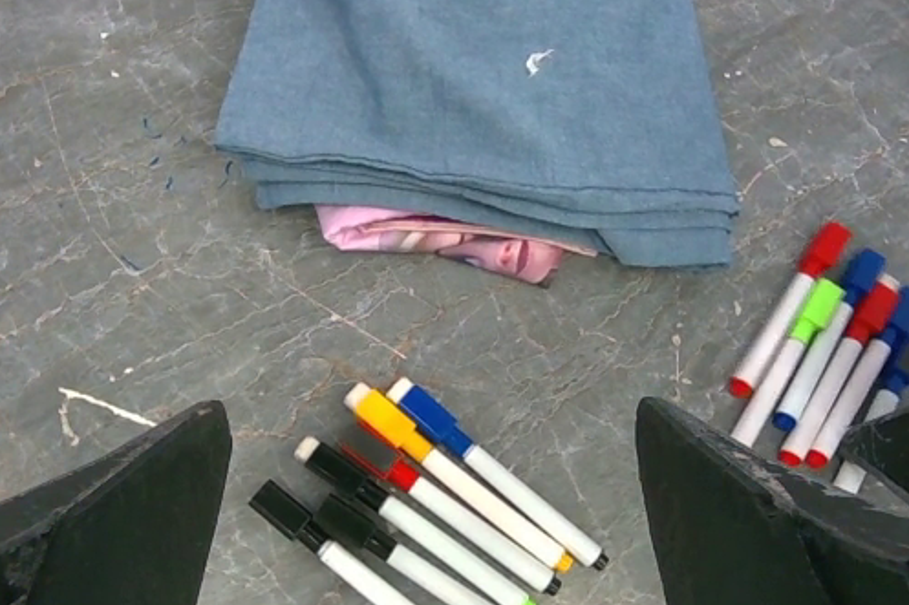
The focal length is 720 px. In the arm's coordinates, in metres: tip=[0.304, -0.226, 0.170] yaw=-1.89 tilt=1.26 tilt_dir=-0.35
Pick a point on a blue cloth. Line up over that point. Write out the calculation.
Blue cloth: pixel (467, 52)
Where the gripper would land: (393, 507)
Error right in the picture ~ 0.026 m
Error up in the picture ~ 0.189 m
Picture right, in the arm's axes = (cos(yaw), sin(yaw)) = (cos(-1.89), sin(-1.89)) = (-0.314, -0.949)
Picture up, in the arm's axes = (-sin(yaw), cos(yaw)) = (0.949, -0.314)
Move = error right * picture right + error up * picture up = 0.026 * (-0.314, -0.949) + 0.189 * (0.949, -0.314) = (0.171, -0.084) m
Target = tip + move = (0.304, -0.226) + (0.171, -0.084) = (0.475, -0.310) m
Length of the move = sqrt(0.171**2 + (-0.084)**2) = 0.191 m
Lined up to begin with (within 0.02 m)? 0.191 >= 0.02, so no
